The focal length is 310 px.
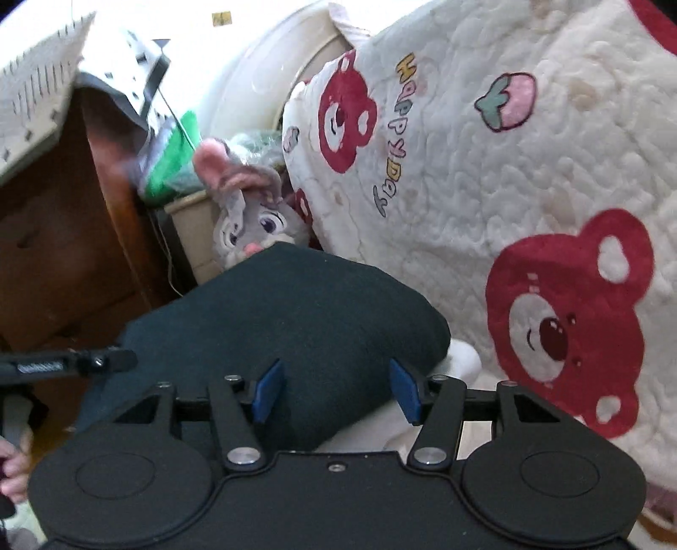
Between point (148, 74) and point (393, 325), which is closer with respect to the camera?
point (393, 325)

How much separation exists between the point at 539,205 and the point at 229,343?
0.285m

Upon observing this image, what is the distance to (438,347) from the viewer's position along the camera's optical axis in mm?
170

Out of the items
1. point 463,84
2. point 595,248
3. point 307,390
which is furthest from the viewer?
point 463,84

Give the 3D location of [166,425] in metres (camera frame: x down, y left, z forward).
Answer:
(0.032, 0.041, 0.063)

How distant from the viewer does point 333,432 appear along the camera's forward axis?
0.148 m

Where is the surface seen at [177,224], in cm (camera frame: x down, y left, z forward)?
(-16.2, 38.3, 66.8)

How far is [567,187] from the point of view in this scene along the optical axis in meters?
0.206

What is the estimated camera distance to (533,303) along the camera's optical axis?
28.5 centimetres

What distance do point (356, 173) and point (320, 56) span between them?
2.320 feet

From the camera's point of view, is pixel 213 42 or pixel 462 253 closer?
pixel 462 253

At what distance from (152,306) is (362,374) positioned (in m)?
0.480

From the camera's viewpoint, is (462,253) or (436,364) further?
(462,253)

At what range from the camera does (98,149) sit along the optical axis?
393 millimetres

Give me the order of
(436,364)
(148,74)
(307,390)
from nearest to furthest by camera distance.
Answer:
1. (307,390)
2. (436,364)
3. (148,74)

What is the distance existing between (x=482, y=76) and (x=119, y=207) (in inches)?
23.42

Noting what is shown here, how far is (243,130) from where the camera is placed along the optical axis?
880 mm

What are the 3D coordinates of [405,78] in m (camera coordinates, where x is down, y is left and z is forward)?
(-0.294, -0.094, 0.350)

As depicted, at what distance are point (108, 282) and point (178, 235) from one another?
0.275 meters

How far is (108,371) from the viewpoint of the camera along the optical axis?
0.193 m

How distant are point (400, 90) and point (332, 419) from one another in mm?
420

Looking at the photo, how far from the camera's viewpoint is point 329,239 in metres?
0.623

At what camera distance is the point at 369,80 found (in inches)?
16.72
